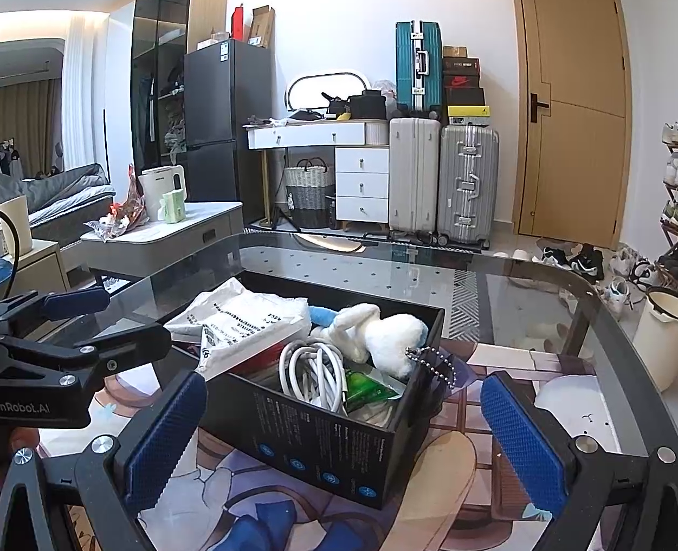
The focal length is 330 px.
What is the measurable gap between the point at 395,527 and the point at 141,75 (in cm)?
339.7

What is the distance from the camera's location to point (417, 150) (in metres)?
1.799

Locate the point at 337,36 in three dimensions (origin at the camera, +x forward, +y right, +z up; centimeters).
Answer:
(203.1, -1.7, 180.4)

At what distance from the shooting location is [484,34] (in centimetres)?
170.3

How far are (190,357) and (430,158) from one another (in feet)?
6.152

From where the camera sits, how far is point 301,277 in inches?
18.90

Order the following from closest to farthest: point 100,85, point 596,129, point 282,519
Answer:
point 282,519
point 596,129
point 100,85

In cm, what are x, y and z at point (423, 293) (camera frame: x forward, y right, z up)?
(43.3, 11.2, -2.4)

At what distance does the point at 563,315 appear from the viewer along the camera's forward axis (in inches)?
14.01

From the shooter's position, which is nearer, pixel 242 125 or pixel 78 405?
pixel 78 405

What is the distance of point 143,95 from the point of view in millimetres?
2299

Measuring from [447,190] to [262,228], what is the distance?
1.297 meters

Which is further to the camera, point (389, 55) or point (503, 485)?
point (389, 55)

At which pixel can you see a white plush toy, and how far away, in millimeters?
(383, 332), 191 millimeters

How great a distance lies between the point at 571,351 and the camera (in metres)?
0.282

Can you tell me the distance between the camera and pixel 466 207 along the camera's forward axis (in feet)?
5.931

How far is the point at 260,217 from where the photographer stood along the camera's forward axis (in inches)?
99.25

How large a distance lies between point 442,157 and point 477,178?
0.777 feet

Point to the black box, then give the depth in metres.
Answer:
[329, 443], 0.145 metres
